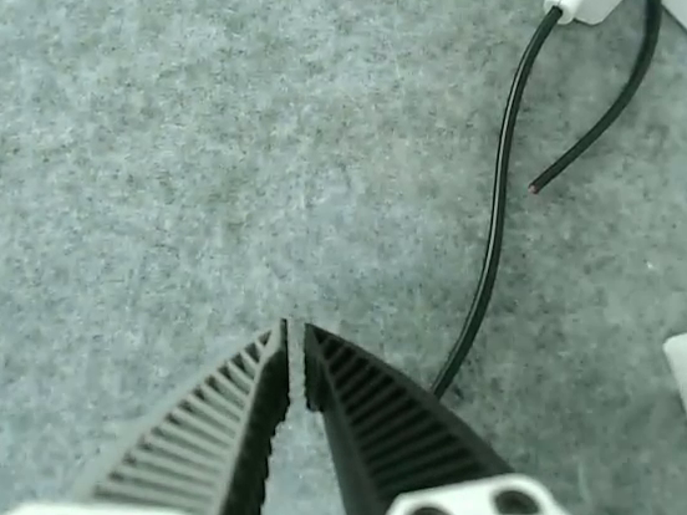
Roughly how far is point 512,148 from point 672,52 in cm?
5.6

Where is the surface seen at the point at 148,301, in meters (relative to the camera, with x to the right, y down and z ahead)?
(-0.053, 0.012, 0.156)

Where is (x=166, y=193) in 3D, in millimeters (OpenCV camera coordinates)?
(-50, -18, 160)

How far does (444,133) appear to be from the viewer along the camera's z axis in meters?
0.162

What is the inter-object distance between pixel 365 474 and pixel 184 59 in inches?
5.14

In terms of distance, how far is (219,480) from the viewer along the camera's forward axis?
3.15 inches

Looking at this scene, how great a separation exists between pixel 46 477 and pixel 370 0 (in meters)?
0.160

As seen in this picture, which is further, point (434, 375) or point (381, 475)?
point (434, 375)

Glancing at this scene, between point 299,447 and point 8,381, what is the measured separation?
8.0 cm

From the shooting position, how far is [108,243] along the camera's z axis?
158 mm

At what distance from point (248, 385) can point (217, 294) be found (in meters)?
0.059

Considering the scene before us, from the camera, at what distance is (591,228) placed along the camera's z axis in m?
0.157

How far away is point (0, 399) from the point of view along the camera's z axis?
0.503ft

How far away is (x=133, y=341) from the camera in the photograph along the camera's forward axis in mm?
155

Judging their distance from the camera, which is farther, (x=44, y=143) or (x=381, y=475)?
(x=44, y=143)

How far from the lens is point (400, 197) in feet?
0.522

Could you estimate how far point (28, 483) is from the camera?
150 mm

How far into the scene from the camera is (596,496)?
0.148 metres

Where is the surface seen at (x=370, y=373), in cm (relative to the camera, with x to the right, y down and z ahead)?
(0.5, 2.2, 11.0)

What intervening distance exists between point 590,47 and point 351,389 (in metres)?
0.126

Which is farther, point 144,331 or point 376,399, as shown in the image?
point 144,331
